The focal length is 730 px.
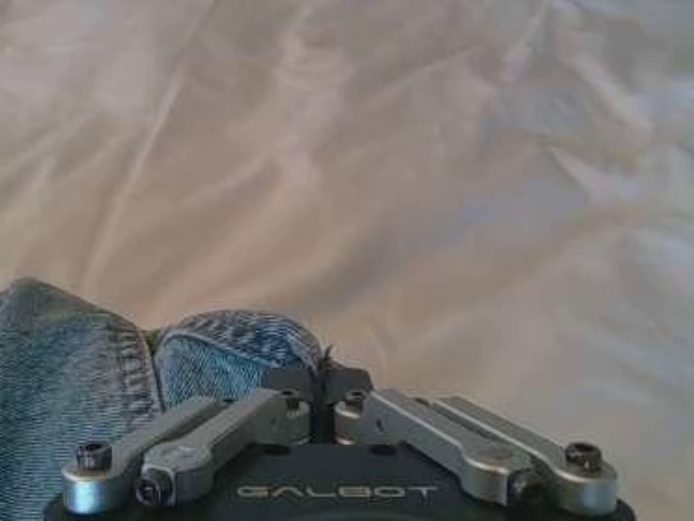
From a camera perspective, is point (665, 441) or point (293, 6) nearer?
point (665, 441)

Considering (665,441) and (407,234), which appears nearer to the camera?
(665,441)

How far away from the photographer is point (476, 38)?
73.2 centimetres

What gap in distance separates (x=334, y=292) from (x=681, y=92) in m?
0.38

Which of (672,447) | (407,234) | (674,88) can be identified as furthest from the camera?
(674,88)

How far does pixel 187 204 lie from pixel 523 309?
21.3 centimetres

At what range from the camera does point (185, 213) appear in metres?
0.45

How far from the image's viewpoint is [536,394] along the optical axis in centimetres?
36.9

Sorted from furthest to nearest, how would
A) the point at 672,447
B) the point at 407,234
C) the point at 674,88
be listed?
the point at 674,88 > the point at 407,234 > the point at 672,447

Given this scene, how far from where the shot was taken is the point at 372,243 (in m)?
0.44

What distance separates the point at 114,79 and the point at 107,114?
0.198 ft

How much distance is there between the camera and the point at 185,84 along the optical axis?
584mm

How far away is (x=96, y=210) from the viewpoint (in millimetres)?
450

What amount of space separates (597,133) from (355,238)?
0.25 meters

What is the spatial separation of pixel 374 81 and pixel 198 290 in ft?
0.91

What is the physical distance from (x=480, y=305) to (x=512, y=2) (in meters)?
0.54

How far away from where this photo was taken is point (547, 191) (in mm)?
506

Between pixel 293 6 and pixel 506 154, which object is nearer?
pixel 506 154

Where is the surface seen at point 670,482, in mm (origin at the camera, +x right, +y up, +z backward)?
(140, -96, -338)

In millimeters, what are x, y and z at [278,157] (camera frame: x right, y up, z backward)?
(-47, 71, -497)

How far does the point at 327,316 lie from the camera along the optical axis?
40.2 cm

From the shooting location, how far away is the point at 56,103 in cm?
55.6

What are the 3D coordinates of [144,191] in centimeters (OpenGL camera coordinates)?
(-13.3, 4.5, -46.7)
